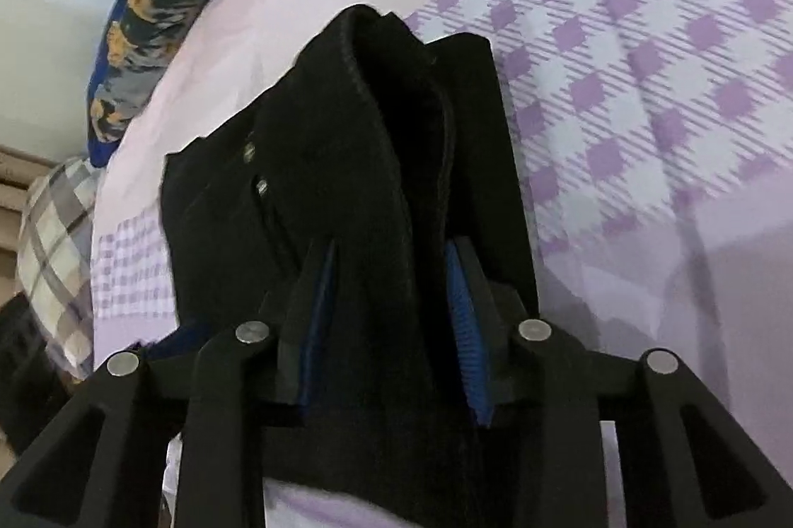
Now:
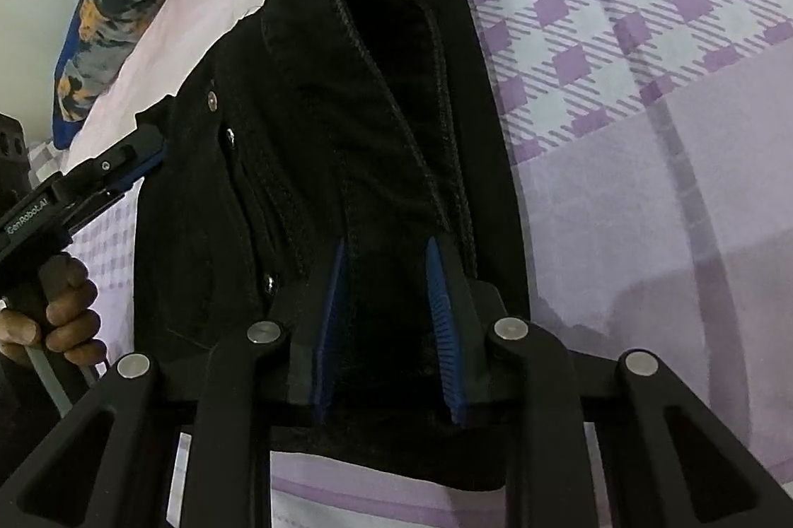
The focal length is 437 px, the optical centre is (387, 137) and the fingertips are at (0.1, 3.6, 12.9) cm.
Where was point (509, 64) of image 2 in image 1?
[542, 152]
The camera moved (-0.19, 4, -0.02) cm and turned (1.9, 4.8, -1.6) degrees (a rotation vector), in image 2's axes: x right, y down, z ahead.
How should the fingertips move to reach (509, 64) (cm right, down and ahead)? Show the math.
In image 1: (542, 152)
Lens distortion: small
Corrected for the turn = (542, 152) rotated by (-1.9, -4.8, 1.6) degrees = (501, 170)
Shift in y = 170 - 64 = 106 px
Pixels from centre = 170 - 137 = 33 px
Depth = (focal length × move down - pixels from centre × move ahead) / shift = (437 × 4 - 33 × (-0.02)) / 106 = (1748 - (-0.66)) / 106 = 1748.66 / 106 = 16.5 cm
Right of the camera ≈ 4.8 cm
Down from the camera ≈ -2.8 cm
Offset = (right, down, depth) - fingertips = (4.8, -2.8, 16.5) - (0.1, 3.6, 12.9) = (4.7, -6.4, 3.6) cm
Between the fingers? no
